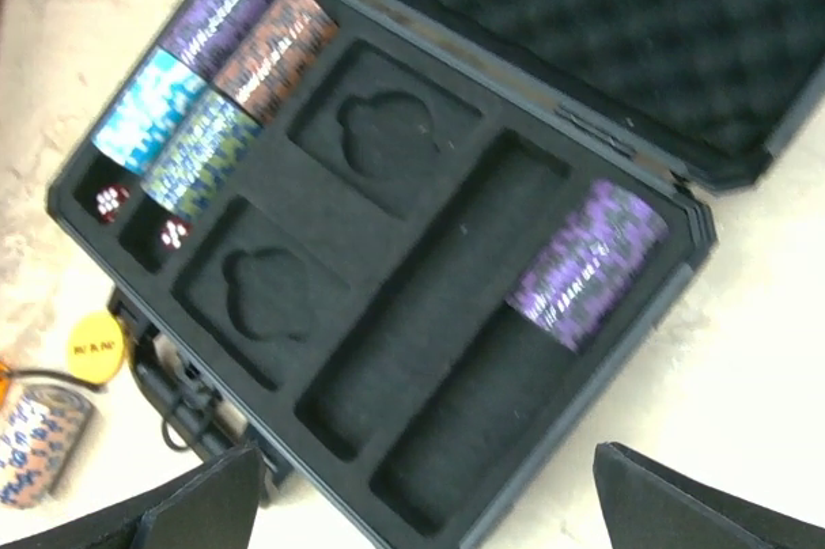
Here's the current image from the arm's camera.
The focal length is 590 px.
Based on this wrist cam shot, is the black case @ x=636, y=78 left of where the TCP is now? No
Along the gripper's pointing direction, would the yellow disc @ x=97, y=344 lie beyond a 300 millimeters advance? No
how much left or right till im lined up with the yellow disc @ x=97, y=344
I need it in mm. 225 millimeters left
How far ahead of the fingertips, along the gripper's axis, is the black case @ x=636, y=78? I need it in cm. 17.0 centimeters
